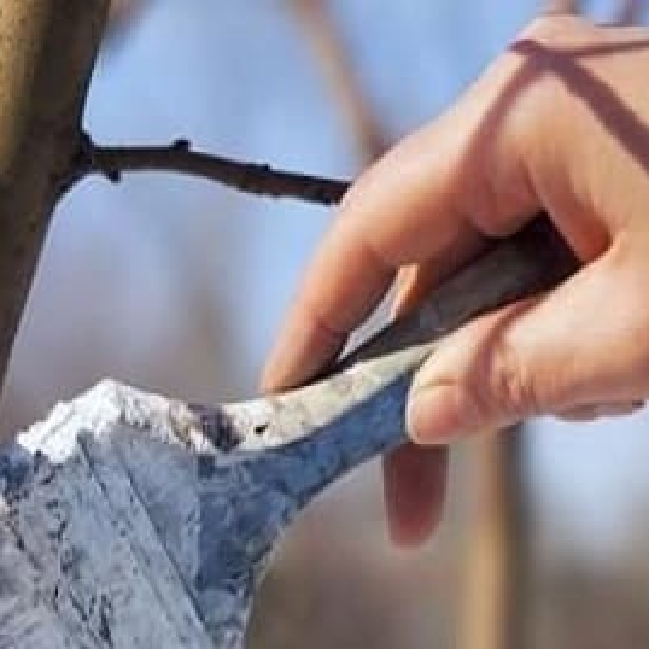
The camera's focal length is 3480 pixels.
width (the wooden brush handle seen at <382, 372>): 0.8in
